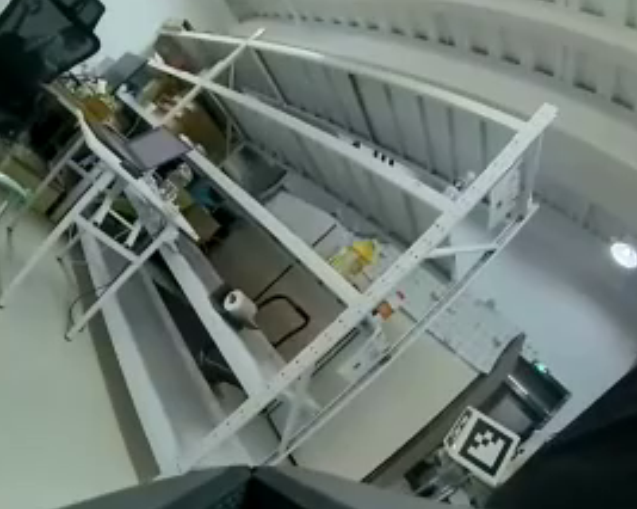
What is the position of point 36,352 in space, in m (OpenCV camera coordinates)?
(-1.053, 0.355, 1.062)

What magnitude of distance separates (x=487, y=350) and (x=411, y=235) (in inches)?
47.56

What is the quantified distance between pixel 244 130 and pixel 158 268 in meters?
1.287

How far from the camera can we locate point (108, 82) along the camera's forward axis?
228.2 cm

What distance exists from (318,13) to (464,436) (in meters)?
3.896

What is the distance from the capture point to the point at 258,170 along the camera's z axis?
426.5 cm

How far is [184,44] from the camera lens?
3293 mm

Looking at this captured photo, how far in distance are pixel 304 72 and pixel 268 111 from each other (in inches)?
23.34

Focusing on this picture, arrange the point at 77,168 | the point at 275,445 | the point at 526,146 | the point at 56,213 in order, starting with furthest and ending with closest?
1. the point at 275,445
2. the point at 56,213
3. the point at 77,168
4. the point at 526,146

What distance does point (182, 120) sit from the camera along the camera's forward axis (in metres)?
2.345

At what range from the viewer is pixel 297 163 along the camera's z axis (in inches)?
88.65

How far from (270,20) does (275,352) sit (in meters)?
3.930

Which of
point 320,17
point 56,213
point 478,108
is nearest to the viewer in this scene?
point 478,108

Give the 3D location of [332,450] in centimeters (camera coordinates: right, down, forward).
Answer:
(14.1, 136.6, 233.3)

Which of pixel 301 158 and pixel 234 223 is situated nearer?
pixel 301 158

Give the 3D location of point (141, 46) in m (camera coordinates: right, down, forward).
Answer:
(-1.845, -2.383, 3.464)

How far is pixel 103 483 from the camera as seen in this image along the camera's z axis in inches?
34.44

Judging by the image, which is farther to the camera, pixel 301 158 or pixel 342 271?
pixel 301 158

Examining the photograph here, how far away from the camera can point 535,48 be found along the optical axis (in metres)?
1.997

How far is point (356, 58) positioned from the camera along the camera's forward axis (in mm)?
2831

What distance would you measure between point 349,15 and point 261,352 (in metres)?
3.065

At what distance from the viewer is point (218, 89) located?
215.1 cm

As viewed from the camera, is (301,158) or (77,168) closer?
(77,168)
